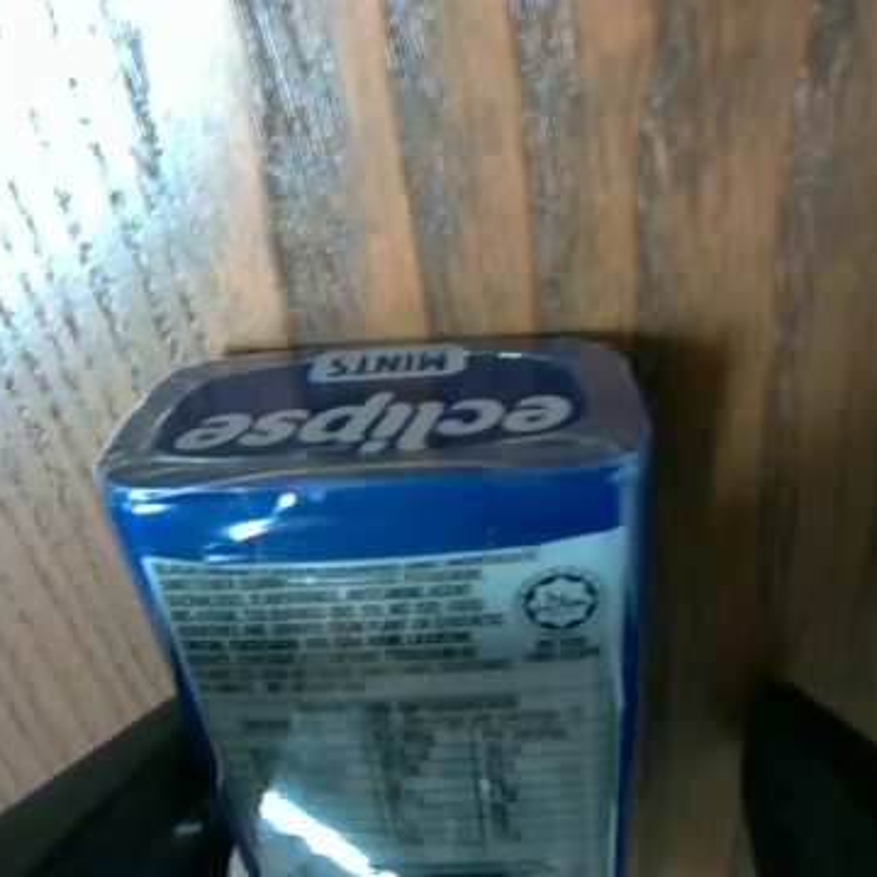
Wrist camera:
[request] In the wrist cam view, is the blue packet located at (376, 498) up or down from where the gripper points, and by how much?
[reply] In the end effector frame, the vertical misalignment between the approach axis and the blue packet is 45 millimetres up.
[request] The blue packet is how far from the camera?
[reply] The blue packet is at a depth of 53 millimetres.
[request] how much left or right till im lined up with the blue packet
[reply] Relative to the jaws, the side-to-side position of the blue packet is 6 millimetres to the left.
